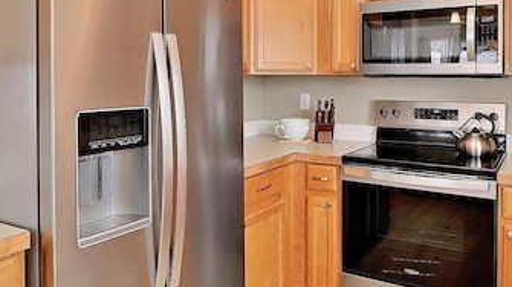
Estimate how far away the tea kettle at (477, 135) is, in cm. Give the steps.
Opposite edges: (477, 111), (477, 158)
Actual size ≈ 24.7 cm
Size in pixels = 158 - 111 = 47 px
Focal length ≈ 480 px
Distance from the camera = focal length * actual size / size in pixels = 480 * 24.7 / 47 = 252.3 cm
